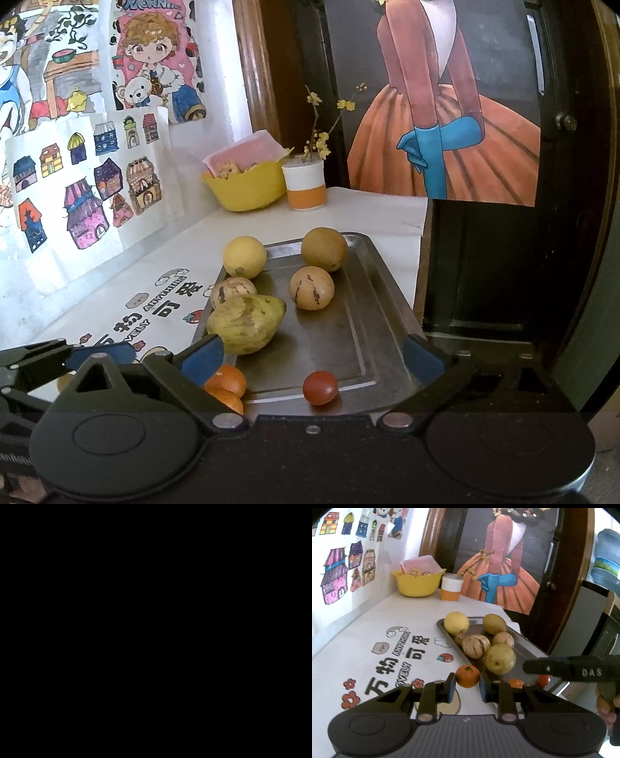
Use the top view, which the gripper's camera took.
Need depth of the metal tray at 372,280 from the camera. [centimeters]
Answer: ~31.4 cm
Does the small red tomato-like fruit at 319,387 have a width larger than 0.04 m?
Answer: No
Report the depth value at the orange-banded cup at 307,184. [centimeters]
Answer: ~54.0 cm
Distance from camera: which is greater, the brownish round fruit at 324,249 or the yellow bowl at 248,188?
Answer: The yellow bowl
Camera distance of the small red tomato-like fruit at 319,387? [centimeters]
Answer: ~18.3 cm
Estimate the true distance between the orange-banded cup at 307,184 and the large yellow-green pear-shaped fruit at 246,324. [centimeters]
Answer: ~37.9 cm
